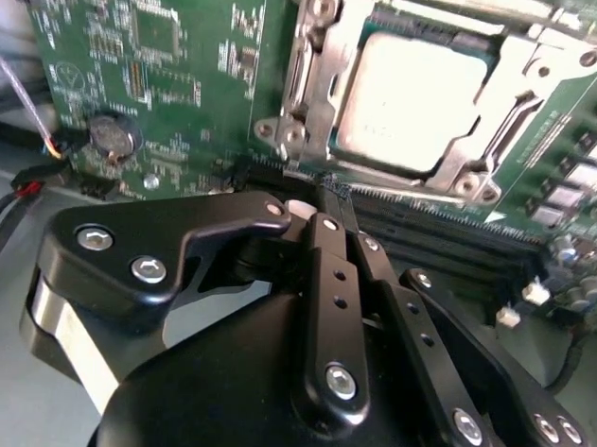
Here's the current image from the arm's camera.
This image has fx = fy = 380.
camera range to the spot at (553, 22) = 10.6 centimeters
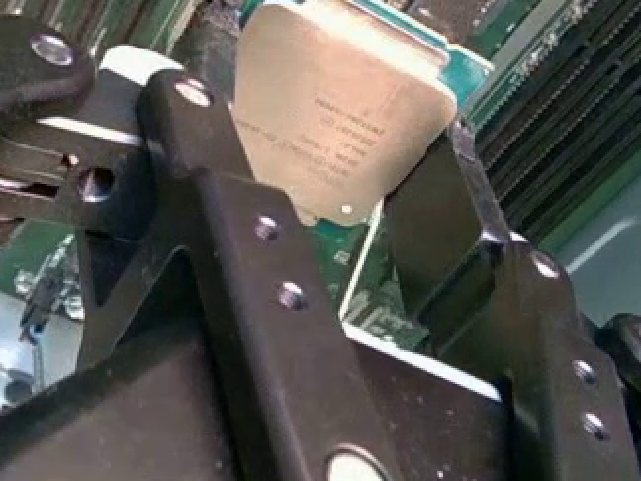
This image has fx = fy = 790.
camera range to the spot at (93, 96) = 10.6 centimeters
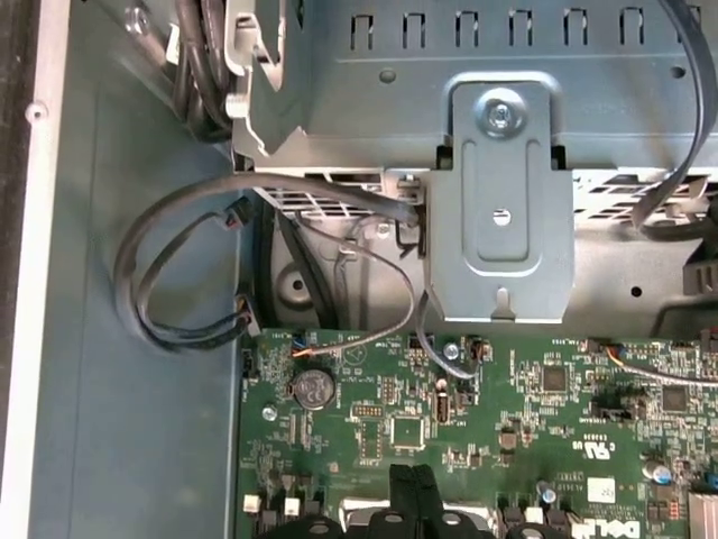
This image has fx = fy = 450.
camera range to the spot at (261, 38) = 10.8 centimeters
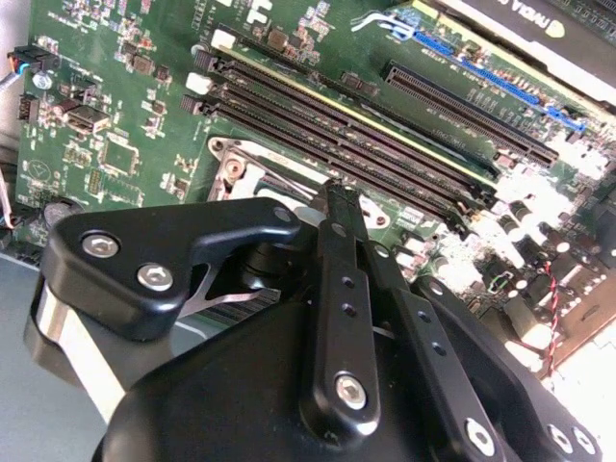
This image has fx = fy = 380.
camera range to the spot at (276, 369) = 7.1 centimeters
